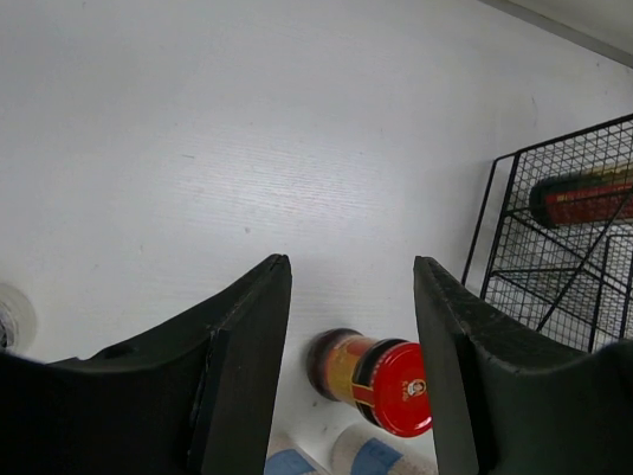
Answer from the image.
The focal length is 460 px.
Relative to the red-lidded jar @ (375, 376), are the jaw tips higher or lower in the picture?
higher
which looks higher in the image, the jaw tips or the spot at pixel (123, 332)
the jaw tips
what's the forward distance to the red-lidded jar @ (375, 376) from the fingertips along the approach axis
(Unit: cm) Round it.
3
